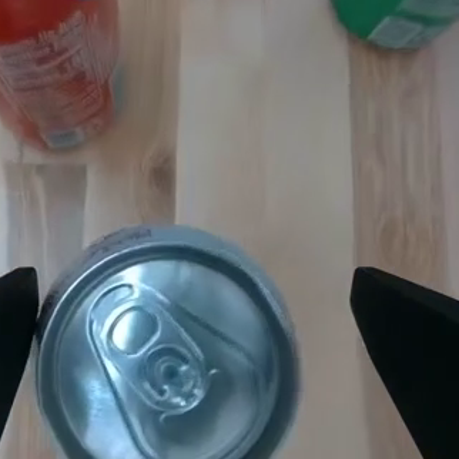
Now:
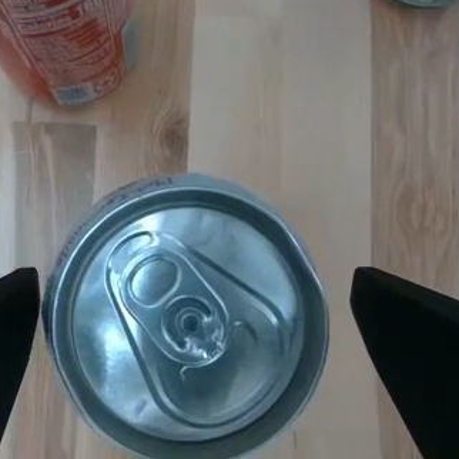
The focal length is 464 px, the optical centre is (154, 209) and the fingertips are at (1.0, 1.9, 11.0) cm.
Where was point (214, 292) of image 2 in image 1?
[192, 342]
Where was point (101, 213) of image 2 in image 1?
[87, 263]
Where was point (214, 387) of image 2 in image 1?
[192, 434]
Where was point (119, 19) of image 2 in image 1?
[105, 69]
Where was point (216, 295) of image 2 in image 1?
[194, 344]
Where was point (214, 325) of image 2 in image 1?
[192, 374]
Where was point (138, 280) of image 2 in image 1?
[119, 330]
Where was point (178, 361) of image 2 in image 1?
[158, 408]
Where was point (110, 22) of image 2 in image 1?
[97, 73]
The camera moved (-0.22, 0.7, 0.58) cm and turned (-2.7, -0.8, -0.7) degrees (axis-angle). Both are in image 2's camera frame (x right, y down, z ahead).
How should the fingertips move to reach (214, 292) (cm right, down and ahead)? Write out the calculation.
Match in image 1: (192, 342)
Lens distortion: small
Corrected for the turn = (192, 342) rotated by (2.7, 0.8, 0.7) degrees = (197, 319)
Shift in y = 319 - 292 = 27 px
Pixels from centre = 319 - 209 = 110 px
Depth = (focal length * move down - pixels from centre * move ahead) / shift = (464 * 0.7 - 110 * 0.58) / 27 = (324.8 - 63.8) / 27 = 261 / 27 = 9.7 cm
Right of the camera = (x - centre x) * depth / focal length = (214 - 154) * 9.7 / 464 = 1.3 cm
Down from the camera = (y - centre y) * depth / focal length = (292 - 209) * 9.7 / 464 = 1.7 cm
Offset = (right, down, depth) - fingertips = (1.3, 1.7, 9.7) - (1.0, 1.9, 11.0) = (0.3, -0.2, -1.3) cm
If I closed now, would that point be between the fingertips? yes
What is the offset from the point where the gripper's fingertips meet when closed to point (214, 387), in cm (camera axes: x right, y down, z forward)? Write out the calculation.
Match in image 1: (192, 434)
Lens distortion: small
Corrected for the turn = (192, 434) rotated by (2.7, 0.8, 0.7) degrees = (195, 408)
Shift in y = 408 - 387 = 21 px
Pixels from centre = 408 - 209 = 199 px
Depth = (focal length * move down - pixels from centre * move ahead) / shift = (464 * 0.7 - 199 * 0.58) / 21 = (324.8 - 115.42) / 21 = 209.38 / 21 = 10.0 cm
Right of the camera = (x - centre x) * depth / focal length = (214 - 154) * 10.0 / 464 = 1.3 cm
Down from the camera = (y - centre y) * depth / focal length = (387 - 209) * 10.0 / 464 = 3.8 cm
Offset = (right, down, depth) - fingertips = (1.3, 3.8, 10.0) - (1.0, 1.9, 11.0) = (0.3, 1.9, -1.0) cm
If I closed now, would that point be between the fingertips? maybe
